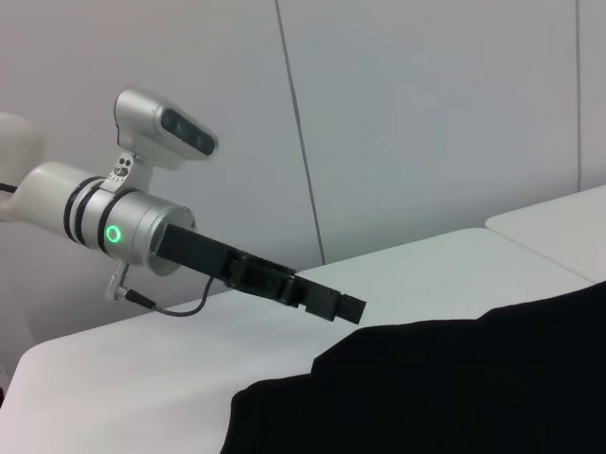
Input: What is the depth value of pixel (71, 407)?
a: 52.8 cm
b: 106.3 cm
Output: a
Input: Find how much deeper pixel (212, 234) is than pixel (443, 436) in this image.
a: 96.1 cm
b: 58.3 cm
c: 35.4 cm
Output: c
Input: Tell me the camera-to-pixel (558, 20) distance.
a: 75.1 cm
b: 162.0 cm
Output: a
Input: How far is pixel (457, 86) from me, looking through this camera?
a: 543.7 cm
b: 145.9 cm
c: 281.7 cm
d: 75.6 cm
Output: d
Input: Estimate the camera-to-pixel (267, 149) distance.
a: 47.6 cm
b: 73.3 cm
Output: b
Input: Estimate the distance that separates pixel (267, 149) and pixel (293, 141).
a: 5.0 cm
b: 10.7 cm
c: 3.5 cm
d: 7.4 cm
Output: c
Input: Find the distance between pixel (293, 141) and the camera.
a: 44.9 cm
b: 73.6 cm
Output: b
